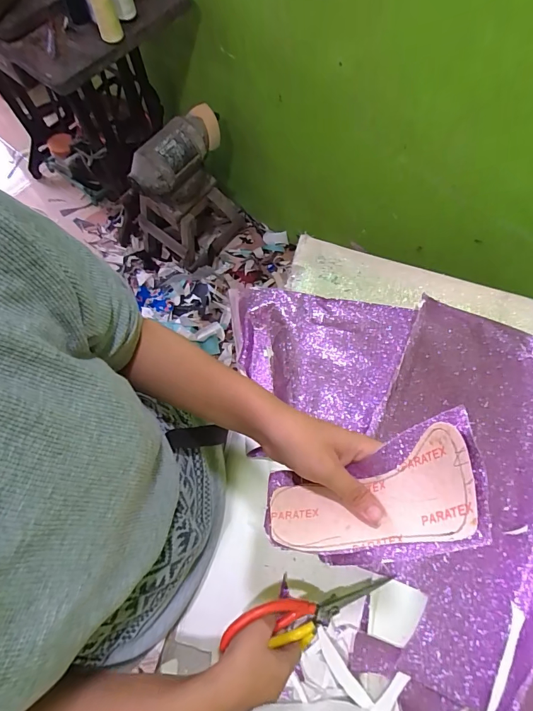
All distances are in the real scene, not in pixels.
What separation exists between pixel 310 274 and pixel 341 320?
0.095m

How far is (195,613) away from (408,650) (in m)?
0.254

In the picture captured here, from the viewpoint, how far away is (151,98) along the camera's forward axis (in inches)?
46.92

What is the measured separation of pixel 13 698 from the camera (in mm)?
219

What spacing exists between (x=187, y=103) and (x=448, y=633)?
1562 millimetres

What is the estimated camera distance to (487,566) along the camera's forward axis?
19.28 inches

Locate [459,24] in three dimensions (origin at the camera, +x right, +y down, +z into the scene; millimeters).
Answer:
(402, -688, 783)

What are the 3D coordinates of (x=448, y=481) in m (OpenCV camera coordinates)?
(0.126, 0.086, 0.267)

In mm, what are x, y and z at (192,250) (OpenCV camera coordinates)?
(-258, -371, 1365)

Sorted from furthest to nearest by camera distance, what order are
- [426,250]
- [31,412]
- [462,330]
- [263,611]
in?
[426,250]
[462,330]
[263,611]
[31,412]

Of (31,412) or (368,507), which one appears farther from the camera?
(368,507)

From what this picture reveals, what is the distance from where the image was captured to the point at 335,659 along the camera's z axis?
0.460 metres

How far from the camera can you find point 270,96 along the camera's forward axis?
3.715ft

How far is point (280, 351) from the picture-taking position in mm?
577

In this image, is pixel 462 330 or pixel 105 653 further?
pixel 462 330

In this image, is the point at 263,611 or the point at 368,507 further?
the point at 263,611

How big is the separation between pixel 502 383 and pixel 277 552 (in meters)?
0.387

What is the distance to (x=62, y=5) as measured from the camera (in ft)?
2.797

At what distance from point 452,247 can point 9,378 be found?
0.997m

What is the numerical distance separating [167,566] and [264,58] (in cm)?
118.2

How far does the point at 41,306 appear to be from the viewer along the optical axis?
0.244m

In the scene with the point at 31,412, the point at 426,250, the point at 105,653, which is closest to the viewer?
the point at 31,412

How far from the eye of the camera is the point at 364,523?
296 mm
